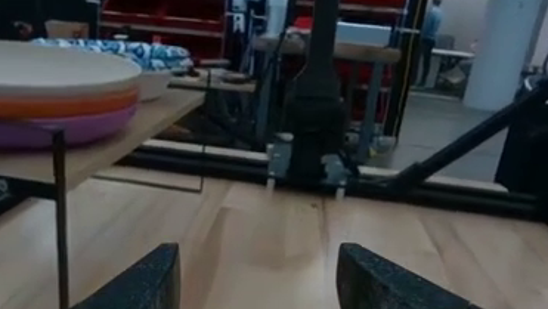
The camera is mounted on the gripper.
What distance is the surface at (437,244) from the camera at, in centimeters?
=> 63.9 cm.
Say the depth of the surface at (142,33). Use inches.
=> 143.6 in.
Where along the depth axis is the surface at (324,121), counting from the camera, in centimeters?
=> 74.5 cm.
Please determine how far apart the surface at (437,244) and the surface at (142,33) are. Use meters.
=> 3.411 m.
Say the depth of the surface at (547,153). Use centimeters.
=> 79.8 cm.
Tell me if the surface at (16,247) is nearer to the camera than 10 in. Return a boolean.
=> False
